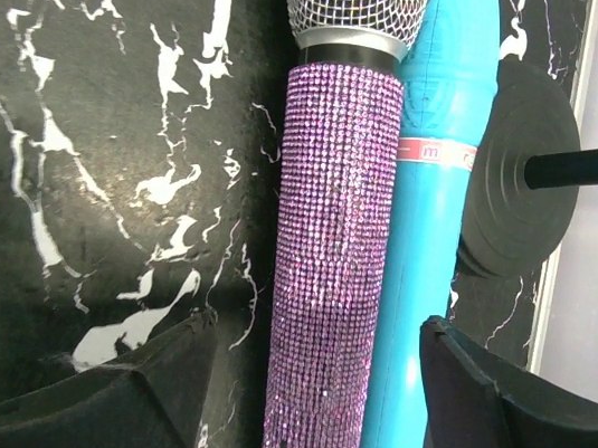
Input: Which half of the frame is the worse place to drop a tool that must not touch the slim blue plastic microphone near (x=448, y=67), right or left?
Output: right
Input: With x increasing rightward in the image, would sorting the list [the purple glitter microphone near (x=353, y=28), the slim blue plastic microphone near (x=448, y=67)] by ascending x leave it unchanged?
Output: yes
